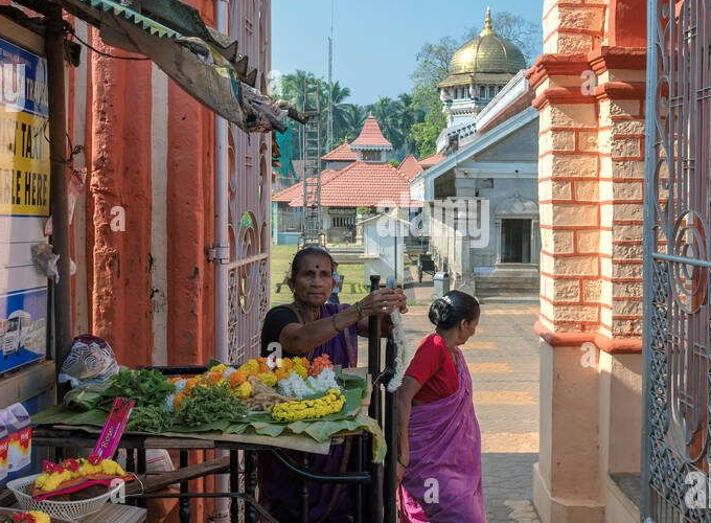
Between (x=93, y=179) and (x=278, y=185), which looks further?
(x=278, y=185)

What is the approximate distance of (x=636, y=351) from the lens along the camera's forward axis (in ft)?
23.0

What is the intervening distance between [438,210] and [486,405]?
53.1 feet

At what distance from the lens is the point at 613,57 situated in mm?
7079

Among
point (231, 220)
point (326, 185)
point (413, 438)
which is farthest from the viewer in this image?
point (326, 185)

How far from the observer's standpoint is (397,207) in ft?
93.5

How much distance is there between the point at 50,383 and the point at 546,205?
484 cm

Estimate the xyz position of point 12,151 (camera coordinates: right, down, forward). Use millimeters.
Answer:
(-1467, -473, 3909)

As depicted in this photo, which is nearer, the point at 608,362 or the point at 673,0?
the point at 673,0

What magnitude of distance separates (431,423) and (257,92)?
6.05 feet

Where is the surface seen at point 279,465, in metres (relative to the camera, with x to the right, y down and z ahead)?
(-0.33, 0.92, 3.95)

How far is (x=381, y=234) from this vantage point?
29.2 m

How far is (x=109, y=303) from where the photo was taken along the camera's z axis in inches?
189

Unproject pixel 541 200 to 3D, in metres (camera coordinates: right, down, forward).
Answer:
(1.71, -0.56, 7.92)

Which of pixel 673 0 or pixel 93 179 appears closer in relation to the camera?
pixel 93 179

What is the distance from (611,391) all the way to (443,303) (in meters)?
3.34

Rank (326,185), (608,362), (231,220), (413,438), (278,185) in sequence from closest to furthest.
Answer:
(413,438)
(231,220)
(608,362)
(326,185)
(278,185)

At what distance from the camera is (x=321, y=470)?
13.1ft

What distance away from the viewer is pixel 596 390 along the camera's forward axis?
7431 mm

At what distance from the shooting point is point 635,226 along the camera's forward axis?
729 centimetres

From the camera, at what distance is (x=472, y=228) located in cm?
2512

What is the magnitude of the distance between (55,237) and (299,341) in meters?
1.27

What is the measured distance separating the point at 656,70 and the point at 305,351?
350cm
